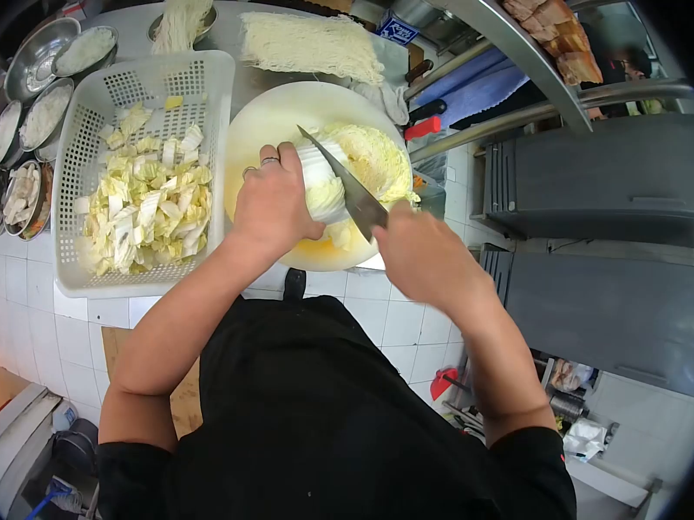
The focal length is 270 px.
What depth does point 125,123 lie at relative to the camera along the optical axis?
0.349 m

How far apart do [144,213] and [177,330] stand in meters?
0.250

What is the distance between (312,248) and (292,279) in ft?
2.830

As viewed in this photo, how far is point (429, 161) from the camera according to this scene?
986 mm

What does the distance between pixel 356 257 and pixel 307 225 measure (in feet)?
0.577

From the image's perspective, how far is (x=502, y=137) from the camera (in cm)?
145.4

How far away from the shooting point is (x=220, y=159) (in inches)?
14.15

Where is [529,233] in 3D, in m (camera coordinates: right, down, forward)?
(1.358, -0.215, 1.634)

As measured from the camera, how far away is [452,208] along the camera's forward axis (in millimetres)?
1667

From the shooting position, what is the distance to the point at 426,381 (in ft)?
5.484

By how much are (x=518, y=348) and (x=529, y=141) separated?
164.6 cm

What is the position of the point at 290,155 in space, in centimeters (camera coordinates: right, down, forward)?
(-6.7, -12.8, 30.3)

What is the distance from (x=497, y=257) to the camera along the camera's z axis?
1.426 metres

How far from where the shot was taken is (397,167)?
416 millimetres

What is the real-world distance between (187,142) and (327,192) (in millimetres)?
332

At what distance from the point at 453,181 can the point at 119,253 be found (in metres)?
1.833

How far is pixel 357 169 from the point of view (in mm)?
400

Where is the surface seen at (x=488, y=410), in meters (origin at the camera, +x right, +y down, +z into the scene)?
(0.177, 0.179, 0.254)
